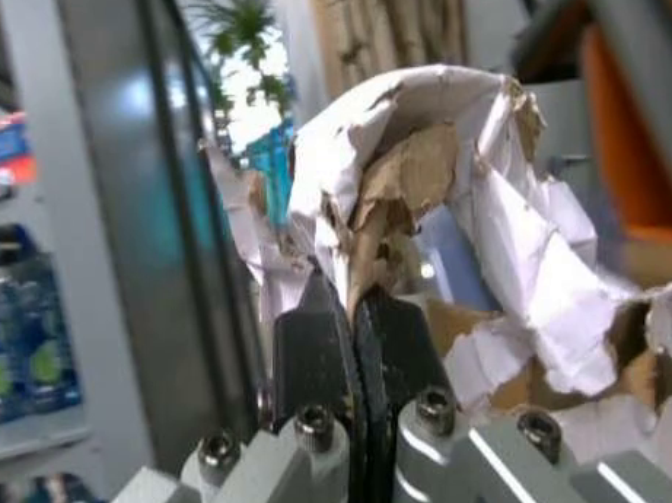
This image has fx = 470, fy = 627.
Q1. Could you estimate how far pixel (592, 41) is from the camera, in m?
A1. 0.97 m

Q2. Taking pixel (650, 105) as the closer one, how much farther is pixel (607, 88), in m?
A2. 0.16 m

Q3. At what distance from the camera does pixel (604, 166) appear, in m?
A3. 1.00 m

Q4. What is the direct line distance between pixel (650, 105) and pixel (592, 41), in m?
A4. 0.19 m

